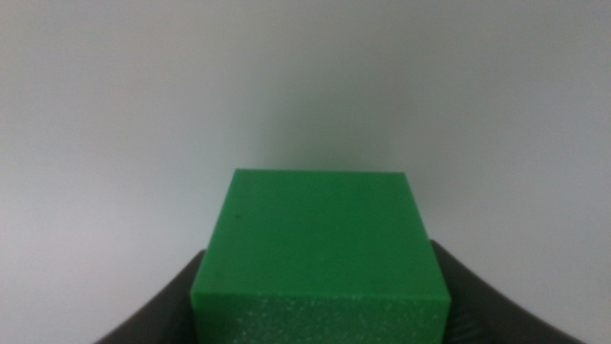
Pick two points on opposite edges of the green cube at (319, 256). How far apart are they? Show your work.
Actual size ~ 5.2 cm
Endpoints: (204, 256), (433, 256)
Size in pixels = 433 - 204 = 229 px
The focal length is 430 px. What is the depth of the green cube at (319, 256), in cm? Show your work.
Depth = focal length * actual size / size in pixels = 430 * 5.2 / 229 = 9.8 cm
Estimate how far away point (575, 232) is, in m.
0.17
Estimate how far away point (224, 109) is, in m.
0.14
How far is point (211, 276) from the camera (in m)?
0.09
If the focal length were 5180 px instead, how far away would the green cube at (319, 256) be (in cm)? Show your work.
Depth = focal length * actual size / size in pixels = 5180 * 5.2 / 229 = 117.6 cm
